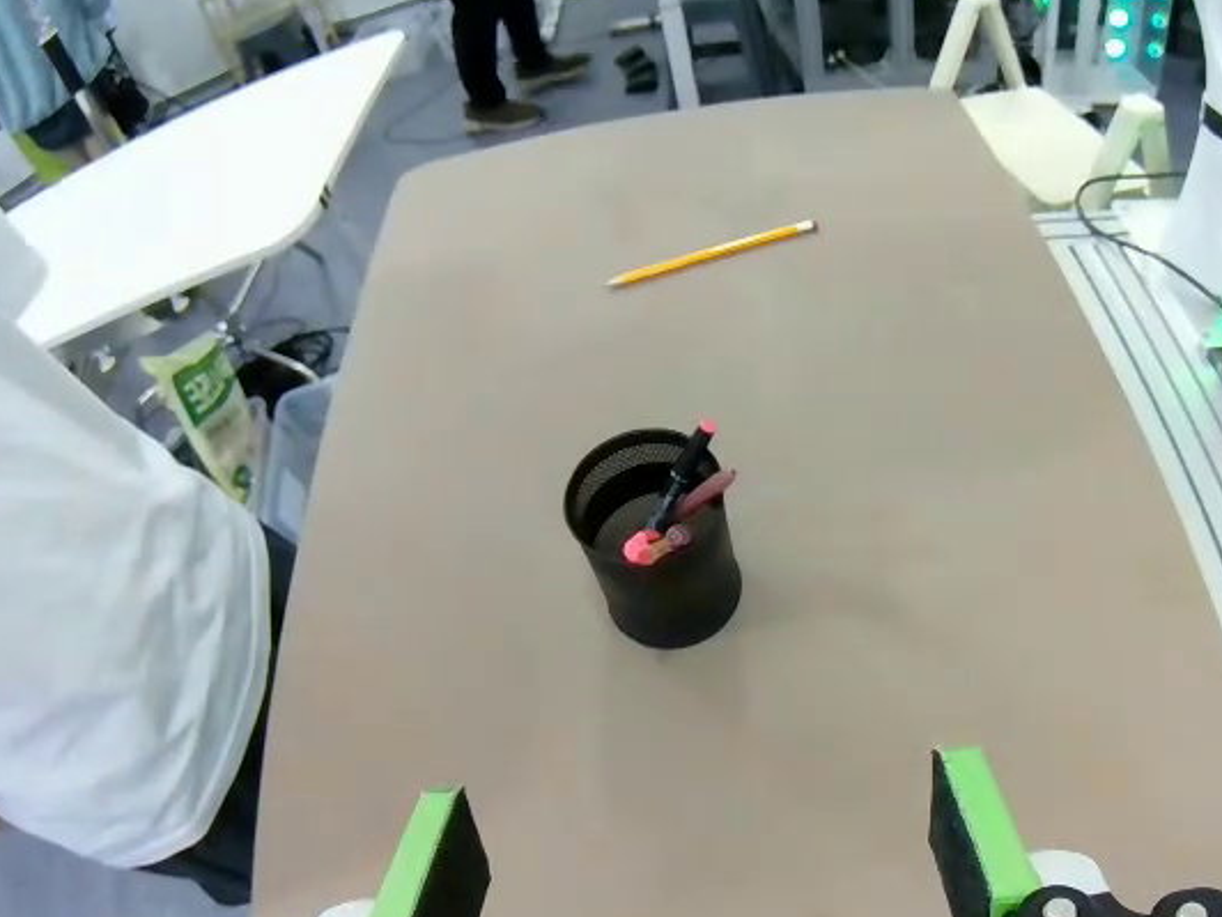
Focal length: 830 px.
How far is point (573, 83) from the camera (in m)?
2.668
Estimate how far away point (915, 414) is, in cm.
54.5
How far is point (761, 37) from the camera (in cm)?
227.9
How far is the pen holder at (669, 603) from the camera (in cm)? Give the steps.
Actual size ≈ 12.4 cm
Edge pixels: (610, 439), (703, 639)
Size in pixels = √((703 − 610)² + (639 − 439)²) = 221 px
Depth = focal length × actual size ÷ size in pixels = 830 × 12.4 ÷ 221 = 46.6 cm
